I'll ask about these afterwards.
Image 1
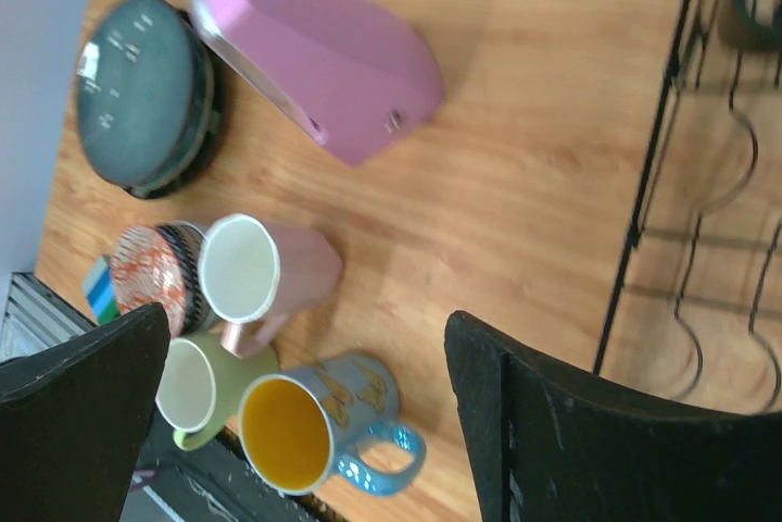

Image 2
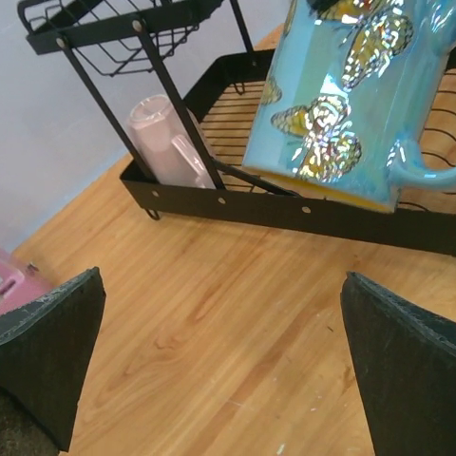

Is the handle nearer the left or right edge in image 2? right
